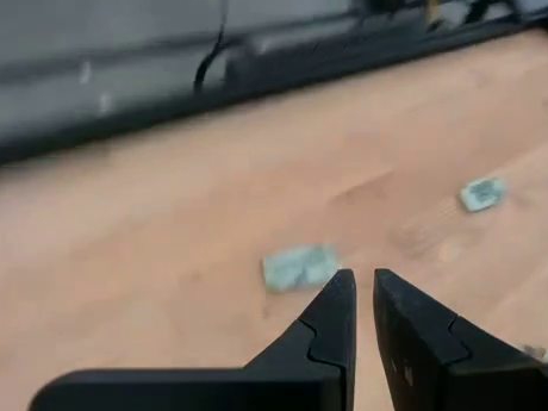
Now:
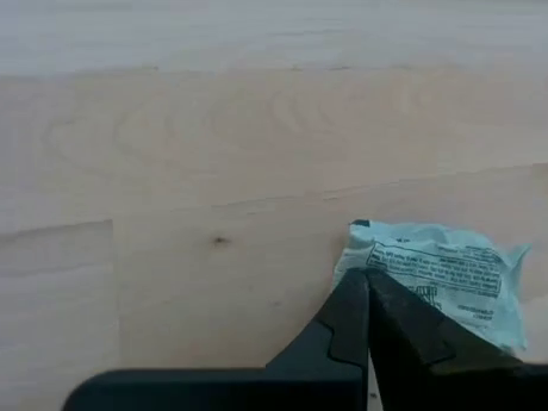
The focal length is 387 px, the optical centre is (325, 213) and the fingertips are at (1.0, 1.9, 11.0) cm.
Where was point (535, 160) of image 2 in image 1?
[330, 195]
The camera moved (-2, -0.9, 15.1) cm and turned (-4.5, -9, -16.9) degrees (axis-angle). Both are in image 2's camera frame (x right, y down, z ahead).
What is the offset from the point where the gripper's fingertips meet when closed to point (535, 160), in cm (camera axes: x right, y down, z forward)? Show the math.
Match in image 1: (330, 195)
Lens distortion: small
Corrected for the turn = (330, 195) rotated by (4.5, 9, 16.9) degrees = (401, 176)
Shift in x = 401 - 535 = -134 px
Pixels from centre = 401 - 325 = 76 px
Depth = (focal length * move right - pixels from centre * move ahead) / shift = (387 * (-2) - 76 * 15.1) / (-134) = (-774 - 1147.6) / (-134) = -1921.6 / (-134) = 14.3 cm
Right of the camera = (x - centre x) * depth / focal length = (535 - 325) * 14.3 / 387 = 7.8 cm
Down from the camera = (y - centre y) * depth / focal length = (160 - 213) * 14.3 / 387 = -2.0 cm
From the fingertips = (right, down, depth) - fingertips = (7.8, -2.0, 14.3) - (1.0, 1.9, 11.0) = (6.8, -3.9, 3.3) cm
Would the fingertips close on that exact spot? no
